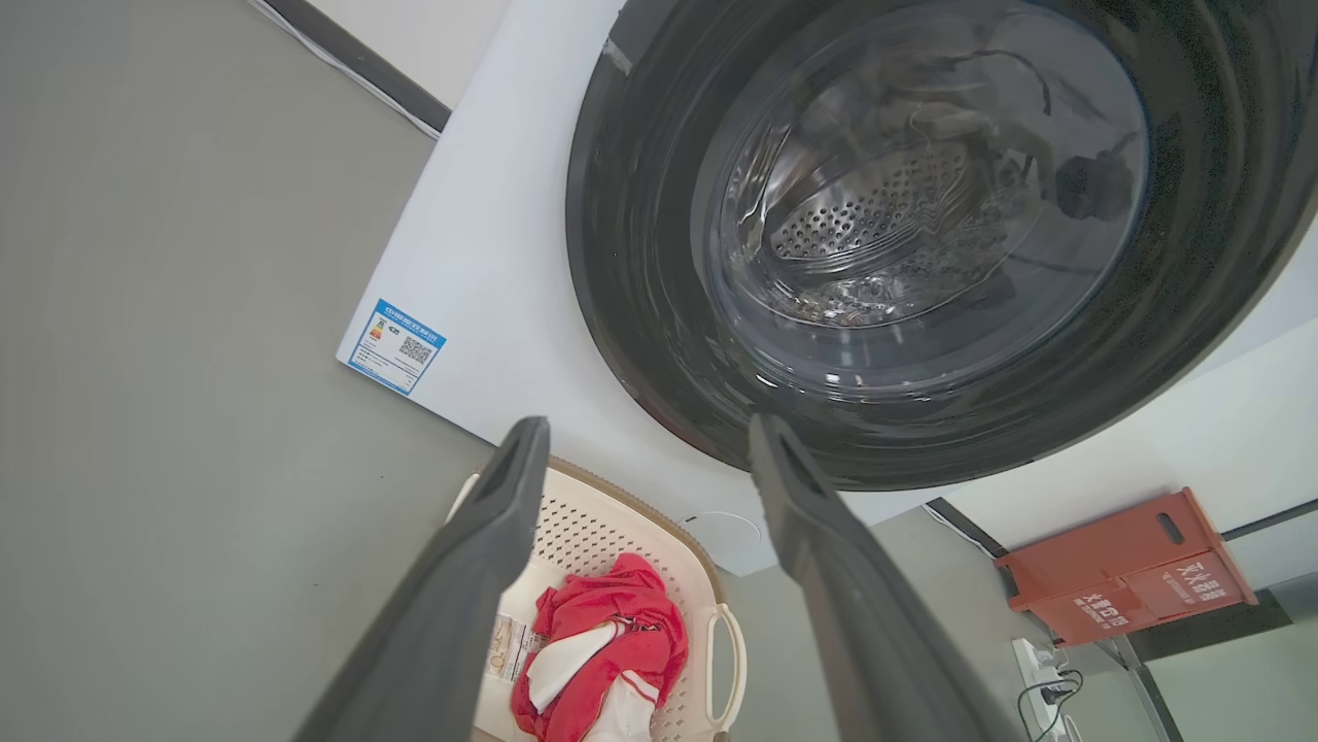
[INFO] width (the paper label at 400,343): 3.1 inches
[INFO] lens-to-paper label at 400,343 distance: 22.3 inches
